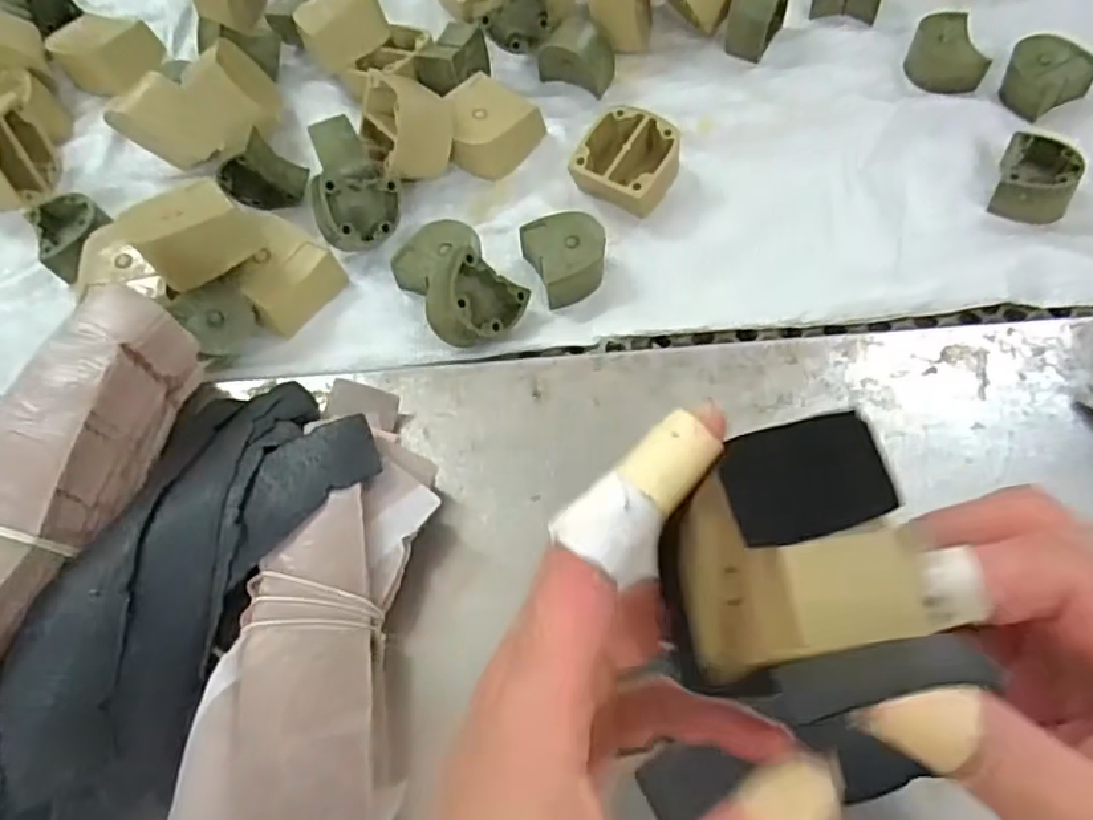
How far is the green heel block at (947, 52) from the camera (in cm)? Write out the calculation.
Edge pixels: (903, 62), (990, 62)
Physical span ≈ 5.5 cm
Span in pixels = 990 - 903 = 87 px
Focal length ≈ 780 px
Depth = focal length × physical span / span in pixels = 780 × 5.5 / 87 = 49.3 cm
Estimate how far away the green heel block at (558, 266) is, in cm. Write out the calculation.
Edge pixels: (559, 212), (559, 309)
Physical span ≈ 5.3 cm
Span in pixels = 309 - 212 = 97 px
Depth = focal length × physical span / span in pixels = 780 × 5.3 / 97 = 42.6 cm
